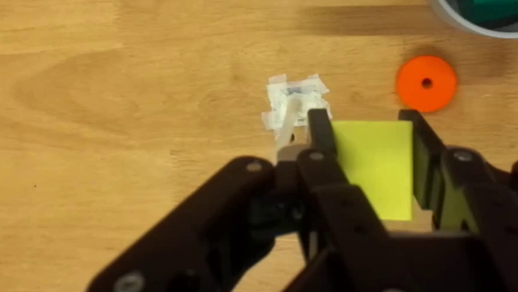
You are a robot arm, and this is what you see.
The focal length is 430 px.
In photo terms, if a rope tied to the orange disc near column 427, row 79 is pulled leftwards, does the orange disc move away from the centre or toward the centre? toward the centre
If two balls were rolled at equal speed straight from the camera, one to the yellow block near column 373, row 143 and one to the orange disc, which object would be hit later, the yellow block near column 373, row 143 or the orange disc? the orange disc
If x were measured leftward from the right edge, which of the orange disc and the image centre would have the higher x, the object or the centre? the centre
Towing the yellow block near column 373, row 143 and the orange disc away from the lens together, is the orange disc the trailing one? no
